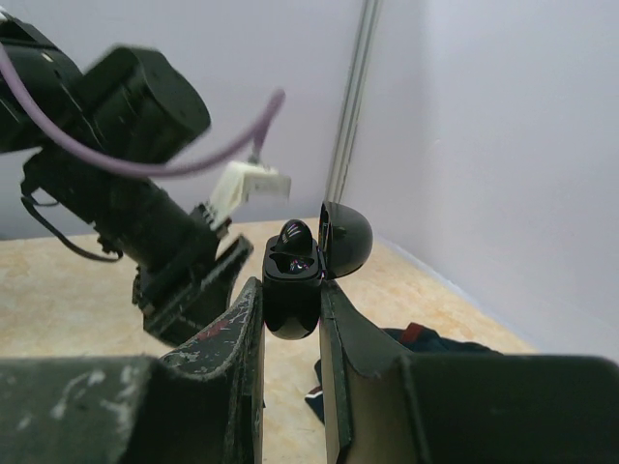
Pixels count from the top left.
The spot at pixel <183, 185> and the charging case located at <291, 262> are 725 millimetres apart.
The straight-line distance between the spot at pixel <201, 94> and the spot at pixel <578, 102> is 641 millimetres.
The estimated depth of the charging case located at <291, 262> from the camera is 134 millimetres.
Relative to the camera, the spot at pixel <201, 94> sits at a depth of 746 millimetres.
The estimated depth of the spot at pixel <155, 196> from the camera is 288 millimetres.
The spot at pixel <29, 295> has a depth from the camera of 508 millimetres.
